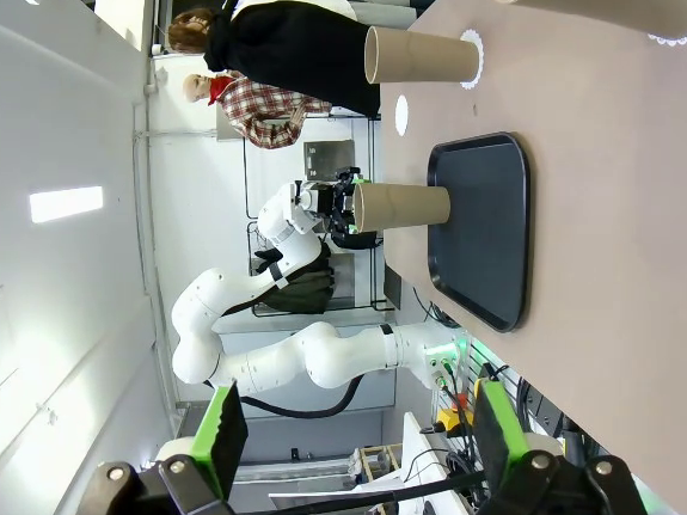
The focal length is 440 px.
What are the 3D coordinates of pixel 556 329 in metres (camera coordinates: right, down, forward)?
(0.253, 0.083, 0.471)

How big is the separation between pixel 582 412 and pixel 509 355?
16.9 centimetres

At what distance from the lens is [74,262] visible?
2673mm

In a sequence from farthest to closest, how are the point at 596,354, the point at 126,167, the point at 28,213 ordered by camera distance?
the point at 126,167
the point at 28,213
the point at 596,354

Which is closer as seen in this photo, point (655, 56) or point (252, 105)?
point (655, 56)

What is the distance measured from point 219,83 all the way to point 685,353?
2442mm

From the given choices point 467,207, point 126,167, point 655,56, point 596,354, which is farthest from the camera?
point 126,167

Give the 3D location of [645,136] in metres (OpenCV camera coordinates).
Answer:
(0.270, -0.110, 0.314)

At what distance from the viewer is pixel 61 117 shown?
248.8 cm

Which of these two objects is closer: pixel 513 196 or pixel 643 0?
pixel 643 0

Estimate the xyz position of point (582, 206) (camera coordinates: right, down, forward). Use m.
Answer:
(0.251, -0.056, 0.411)

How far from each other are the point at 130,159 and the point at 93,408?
229.2cm

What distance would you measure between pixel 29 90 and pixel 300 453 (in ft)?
13.925

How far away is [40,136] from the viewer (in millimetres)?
2227

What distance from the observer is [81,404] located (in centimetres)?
253.6

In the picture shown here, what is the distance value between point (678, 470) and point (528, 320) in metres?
0.287

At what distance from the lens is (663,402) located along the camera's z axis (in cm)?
29.9

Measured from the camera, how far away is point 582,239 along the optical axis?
1.364ft

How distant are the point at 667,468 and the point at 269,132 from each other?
2.311m

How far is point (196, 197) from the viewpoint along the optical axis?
4.281 m

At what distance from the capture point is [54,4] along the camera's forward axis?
2.151 meters

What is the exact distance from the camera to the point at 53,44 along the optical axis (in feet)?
7.391

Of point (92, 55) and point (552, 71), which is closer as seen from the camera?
point (552, 71)
